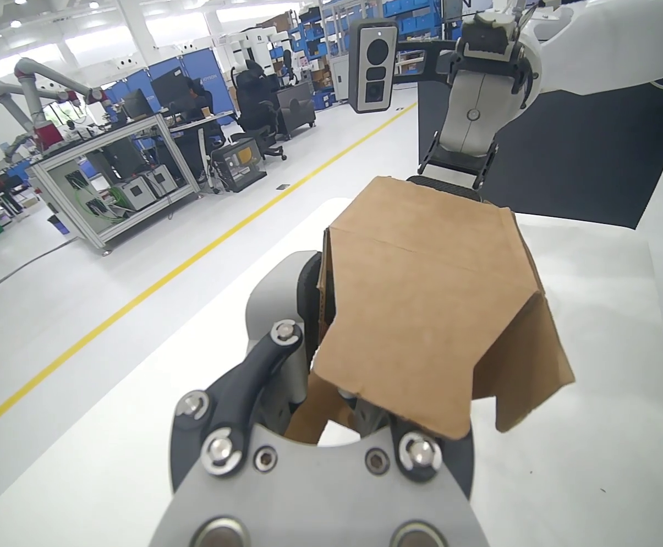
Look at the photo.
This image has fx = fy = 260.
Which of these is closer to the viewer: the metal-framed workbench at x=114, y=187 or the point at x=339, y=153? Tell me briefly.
Closer: the metal-framed workbench at x=114, y=187
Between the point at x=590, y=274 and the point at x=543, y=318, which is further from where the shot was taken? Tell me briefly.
The point at x=590, y=274 is the more distant one.
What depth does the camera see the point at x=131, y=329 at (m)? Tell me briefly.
I'd say 1.46 meters.
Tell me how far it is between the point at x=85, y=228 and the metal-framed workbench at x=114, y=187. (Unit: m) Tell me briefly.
Roughly 0.50 meters.
